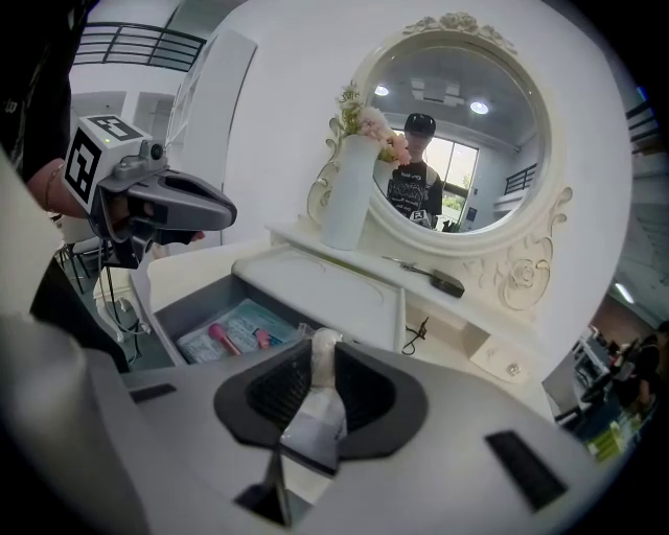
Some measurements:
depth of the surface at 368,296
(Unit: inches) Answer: 9.0 inches
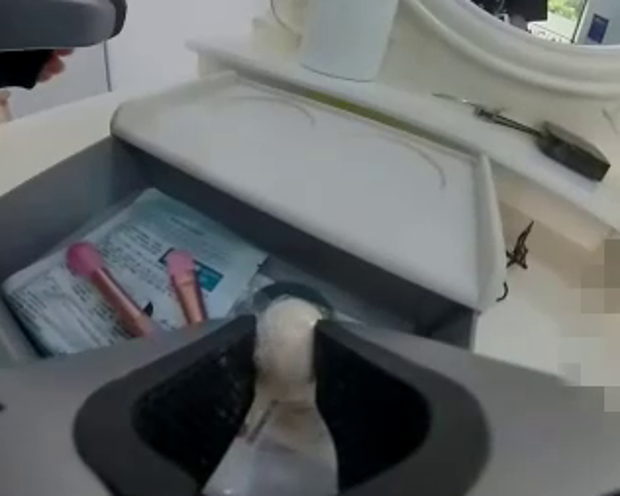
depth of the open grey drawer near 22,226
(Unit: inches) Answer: 5.2 inches
